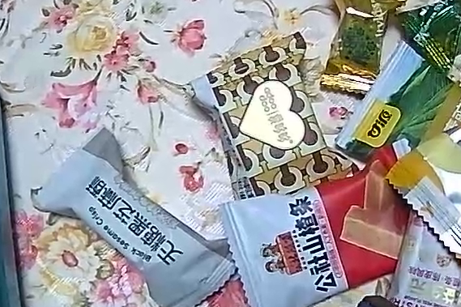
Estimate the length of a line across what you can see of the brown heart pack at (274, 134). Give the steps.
Actual span: about 5.9 cm
Edges: (243, 53), (295, 189)
Span in the image = sqrt((295 - 243)^2 + (189 - 53)^2) = 146 px
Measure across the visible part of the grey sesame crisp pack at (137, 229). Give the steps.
Actual span: about 7.8 cm
Edges: (64, 161), (208, 296)
Span in the image = sqrt((208 - 64)^2 + (296 - 161)^2) = 197 px
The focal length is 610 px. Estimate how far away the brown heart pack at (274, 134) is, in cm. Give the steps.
Depth = focal length * actual span / span in the image = 610 * 5.9 / 146 = 24.7 cm
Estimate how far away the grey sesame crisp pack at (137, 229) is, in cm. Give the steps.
Depth = focal length * actual span / span in the image = 610 * 7.8 / 197 = 24.2 cm
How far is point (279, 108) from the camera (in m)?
0.226
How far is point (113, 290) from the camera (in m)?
0.236
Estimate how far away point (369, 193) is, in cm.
21.6
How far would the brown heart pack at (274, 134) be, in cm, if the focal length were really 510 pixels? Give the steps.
Depth = focal length * actual span / span in the image = 510 * 5.9 / 146 = 20.6 cm
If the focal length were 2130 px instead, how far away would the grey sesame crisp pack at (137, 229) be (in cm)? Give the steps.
Depth = focal length * actual span / span in the image = 2130 * 7.8 / 197 = 84.3 cm
